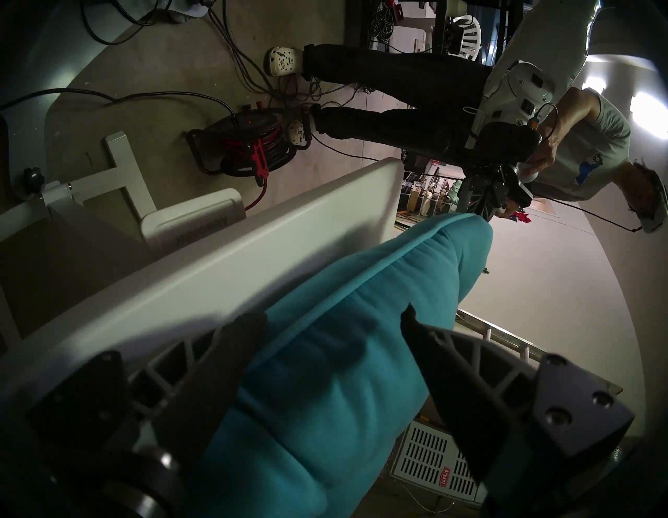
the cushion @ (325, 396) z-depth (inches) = 4.2
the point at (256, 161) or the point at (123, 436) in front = point at (123, 436)
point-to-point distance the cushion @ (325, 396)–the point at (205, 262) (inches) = 3.1
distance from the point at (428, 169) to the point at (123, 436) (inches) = 164.4
